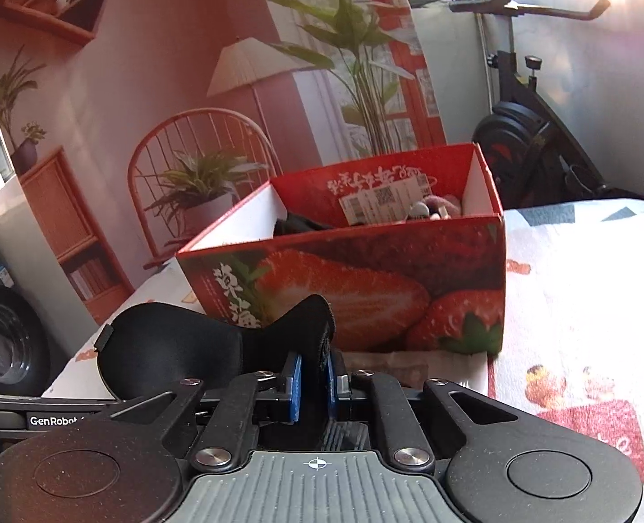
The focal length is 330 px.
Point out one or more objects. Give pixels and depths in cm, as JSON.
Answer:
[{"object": "cloth-covered bench", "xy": [600, 288], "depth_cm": 26.7}, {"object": "strawberry box", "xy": [374, 298], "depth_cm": 26.9}]

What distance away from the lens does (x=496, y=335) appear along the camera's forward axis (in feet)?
0.805

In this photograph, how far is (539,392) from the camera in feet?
0.682

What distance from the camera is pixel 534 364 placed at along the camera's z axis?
23.2cm

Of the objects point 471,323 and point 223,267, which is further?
point 223,267

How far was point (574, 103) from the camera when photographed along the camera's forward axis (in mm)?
842

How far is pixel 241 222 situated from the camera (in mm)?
432

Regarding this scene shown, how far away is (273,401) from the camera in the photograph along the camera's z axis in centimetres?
8.9

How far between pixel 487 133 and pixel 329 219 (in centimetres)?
88.9

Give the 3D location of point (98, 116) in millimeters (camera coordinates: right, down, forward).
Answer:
(-593, -401, 698)

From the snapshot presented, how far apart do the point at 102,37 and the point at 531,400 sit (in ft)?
3.621

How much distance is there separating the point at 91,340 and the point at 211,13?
81.8 cm

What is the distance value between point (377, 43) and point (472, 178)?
0.657 m

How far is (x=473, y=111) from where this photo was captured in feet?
4.013

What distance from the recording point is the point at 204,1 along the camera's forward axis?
642 mm

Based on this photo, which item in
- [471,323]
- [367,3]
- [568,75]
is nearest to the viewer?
[471,323]

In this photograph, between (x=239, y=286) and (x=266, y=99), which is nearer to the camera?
(x=239, y=286)

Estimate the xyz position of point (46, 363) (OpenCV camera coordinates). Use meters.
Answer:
(-1.154, 0.411, 1.011)
